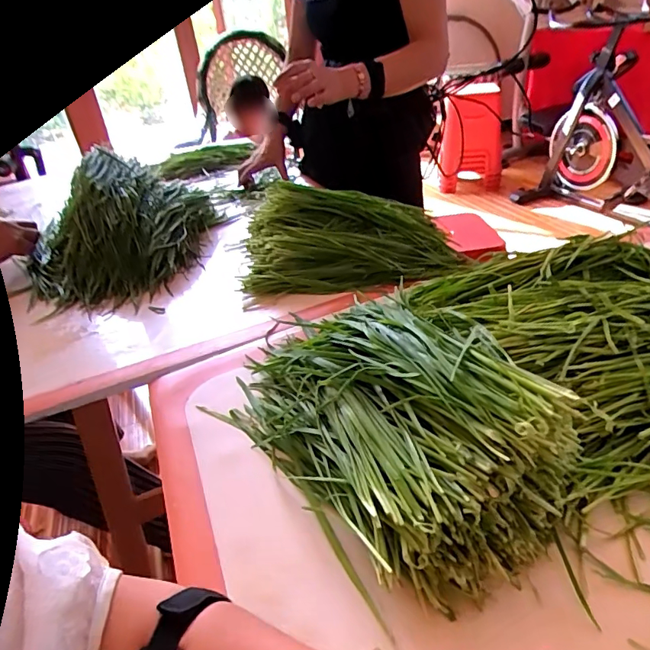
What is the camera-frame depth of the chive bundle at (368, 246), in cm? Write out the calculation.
Edges: (243, 277), (466, 264)
Real size parallel to the image plane: about 34.7 cm
Size in the image = sqrt((466 - 243)^2 + (277 - 264)^2) = 223 px
Focal length: about 490 px
Distance = focal length * real size / size in the image = 490 * 34.7 / 223 = 76.2 cm
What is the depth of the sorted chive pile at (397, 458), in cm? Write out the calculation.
Edges: (306, 324), (537, 556)
Real size parallel to the image plane: about 30.2 cm
Size in the image = sqrt((537 - 306)^2 + (556 - 324)^2) = 327 px
Distance = focal length * real size / size in the image = 490 * 30.2 / 327 = 45.3 cm
